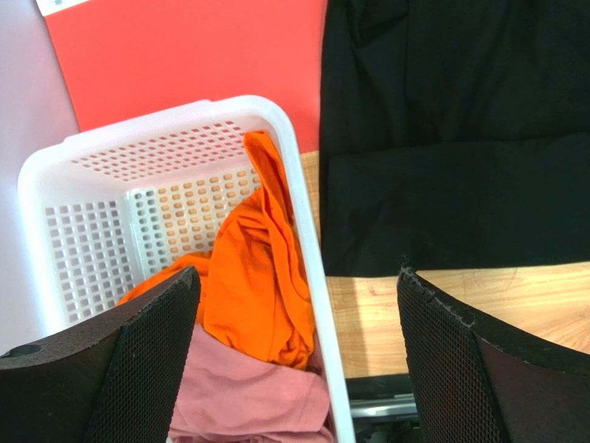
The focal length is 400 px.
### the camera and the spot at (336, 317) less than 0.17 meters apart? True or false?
false

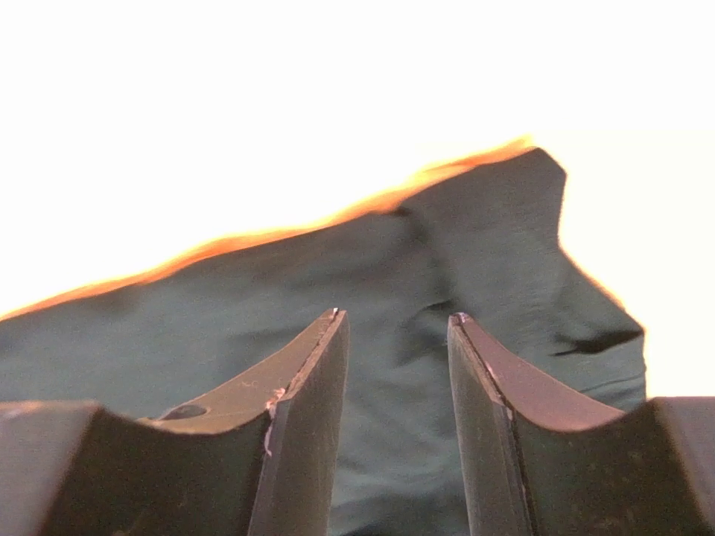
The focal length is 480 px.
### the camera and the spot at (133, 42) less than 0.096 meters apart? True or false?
false

